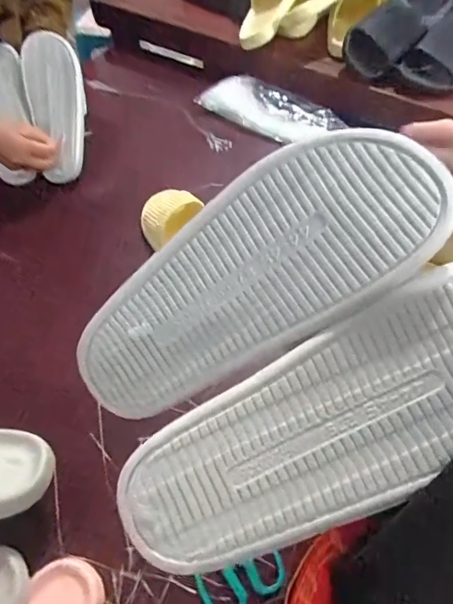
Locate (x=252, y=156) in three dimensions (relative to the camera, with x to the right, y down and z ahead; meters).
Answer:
(0.049, -0.273, 0.827)

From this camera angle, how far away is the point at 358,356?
275mm

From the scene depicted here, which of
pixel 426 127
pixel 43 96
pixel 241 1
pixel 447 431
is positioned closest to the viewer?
pixel 447 431

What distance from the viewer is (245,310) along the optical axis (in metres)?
0.30

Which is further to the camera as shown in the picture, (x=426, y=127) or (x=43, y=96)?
(x=43, y=96)

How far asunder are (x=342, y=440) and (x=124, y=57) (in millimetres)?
1182

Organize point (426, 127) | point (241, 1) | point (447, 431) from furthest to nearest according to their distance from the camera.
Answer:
point (241, 1), point (426, 127), point (447, 431)

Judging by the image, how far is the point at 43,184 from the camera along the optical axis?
80.7cm

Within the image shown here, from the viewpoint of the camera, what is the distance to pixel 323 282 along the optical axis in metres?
0.28

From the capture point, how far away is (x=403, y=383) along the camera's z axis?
0.27 meters

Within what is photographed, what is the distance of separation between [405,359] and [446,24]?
2.549 ft

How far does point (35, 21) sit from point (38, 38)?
0.389ft

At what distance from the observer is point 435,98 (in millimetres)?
783

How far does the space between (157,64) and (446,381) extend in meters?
1.11

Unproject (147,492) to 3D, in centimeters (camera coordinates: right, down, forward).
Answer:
(-4.9, 12.0, 27.6)

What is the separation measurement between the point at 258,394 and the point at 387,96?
2.449 ft

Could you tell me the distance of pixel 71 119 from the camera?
787mm

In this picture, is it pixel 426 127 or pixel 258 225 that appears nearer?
pixel 258 225

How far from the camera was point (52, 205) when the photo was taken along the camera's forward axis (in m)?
0.79

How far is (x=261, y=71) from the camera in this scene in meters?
0.96

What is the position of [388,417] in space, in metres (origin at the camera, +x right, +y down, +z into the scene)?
(0.100, 0.070, 0.270)

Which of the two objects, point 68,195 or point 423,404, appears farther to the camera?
point 68,195
